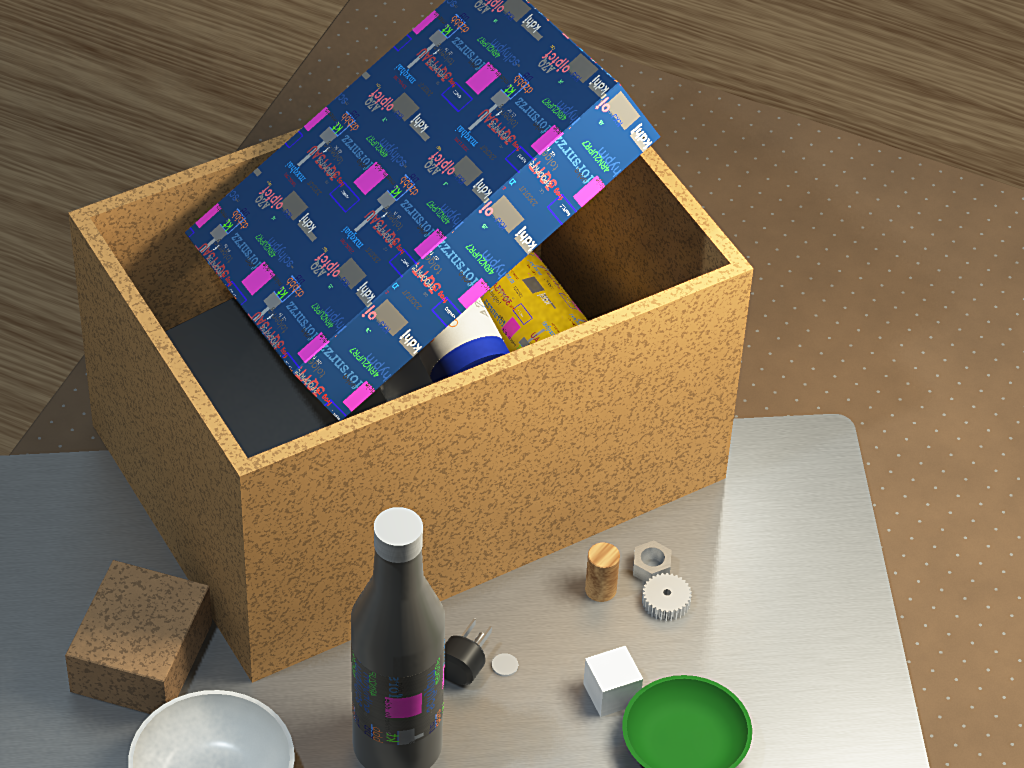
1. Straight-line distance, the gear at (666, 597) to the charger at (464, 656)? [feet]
Just about 0.5 ft.
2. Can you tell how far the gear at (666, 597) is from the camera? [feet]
The depth is 6.8 ft.
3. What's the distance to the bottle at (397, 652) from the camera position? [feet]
Somewhere near 6.2 ft.
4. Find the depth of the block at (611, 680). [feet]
Its depth is about 6.6 ft.
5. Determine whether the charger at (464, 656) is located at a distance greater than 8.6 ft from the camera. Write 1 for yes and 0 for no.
0
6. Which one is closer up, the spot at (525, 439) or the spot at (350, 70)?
It's the spot at (525, 439).
